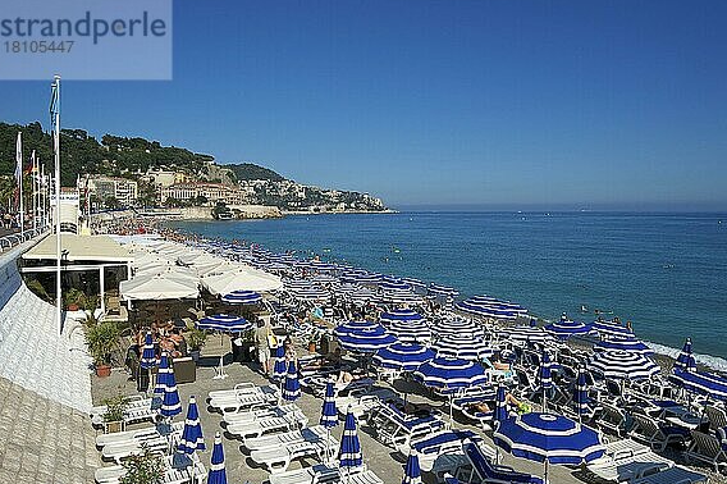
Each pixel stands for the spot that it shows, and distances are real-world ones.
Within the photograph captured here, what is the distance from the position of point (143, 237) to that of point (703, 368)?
30.5 meters

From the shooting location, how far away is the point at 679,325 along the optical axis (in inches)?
1012

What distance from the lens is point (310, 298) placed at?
22158 millimetres

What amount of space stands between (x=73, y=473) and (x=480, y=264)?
4498 cm

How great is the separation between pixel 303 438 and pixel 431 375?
211 cm

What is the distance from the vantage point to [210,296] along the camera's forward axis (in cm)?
1780

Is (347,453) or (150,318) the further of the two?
(150,318)

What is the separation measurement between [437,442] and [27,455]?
4651 mm

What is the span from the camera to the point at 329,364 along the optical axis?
39.5 feet

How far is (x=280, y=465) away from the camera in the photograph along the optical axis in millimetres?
7401

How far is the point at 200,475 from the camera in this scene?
6.76 meters

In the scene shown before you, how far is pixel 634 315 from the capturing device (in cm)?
2810

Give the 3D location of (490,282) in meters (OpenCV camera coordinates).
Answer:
(8.35, 2.65, 39.16)

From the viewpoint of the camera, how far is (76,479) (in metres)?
6.39

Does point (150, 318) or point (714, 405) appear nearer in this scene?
point (714, 405)

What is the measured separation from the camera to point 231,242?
214ft

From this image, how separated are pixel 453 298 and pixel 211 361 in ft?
58.3

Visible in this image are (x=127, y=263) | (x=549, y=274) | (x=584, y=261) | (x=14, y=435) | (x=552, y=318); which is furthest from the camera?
(x=584, y=261)

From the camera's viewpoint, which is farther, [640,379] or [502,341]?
[502,341]

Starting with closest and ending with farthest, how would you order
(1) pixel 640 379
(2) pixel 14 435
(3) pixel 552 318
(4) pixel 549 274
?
(2) pixel 14 435 < (1) pixel 640 379 < (3) pixel 552 318 < (4) pixel 549 274

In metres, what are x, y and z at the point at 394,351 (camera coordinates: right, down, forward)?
(0.53, 1.84, 10.04)

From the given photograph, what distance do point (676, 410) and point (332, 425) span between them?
6.03m

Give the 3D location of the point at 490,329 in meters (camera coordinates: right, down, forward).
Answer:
(3.73, 2.57, 17.49)
